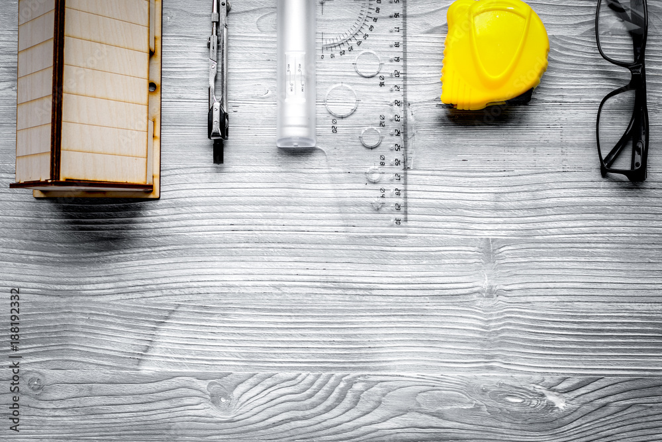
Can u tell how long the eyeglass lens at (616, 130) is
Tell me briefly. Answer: The overall length of the eyeglass lens at (616, 130) works out to 2.0 inches.
